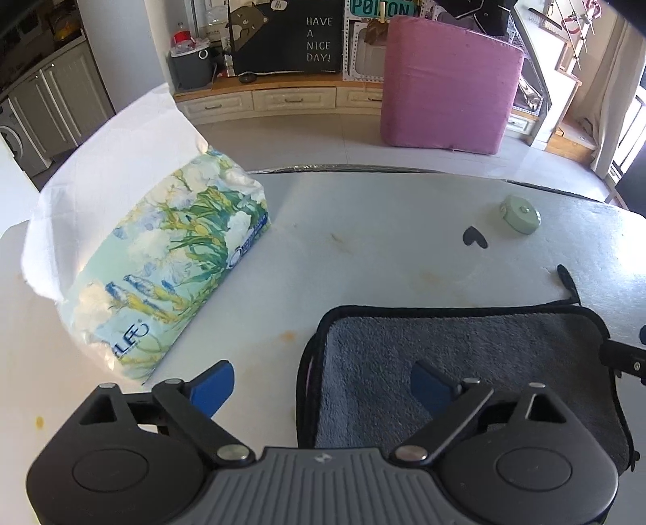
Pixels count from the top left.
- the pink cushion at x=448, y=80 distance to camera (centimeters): 111.0
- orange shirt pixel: Orange shirt not found.
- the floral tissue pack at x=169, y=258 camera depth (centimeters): 17.4
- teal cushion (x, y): Not found.
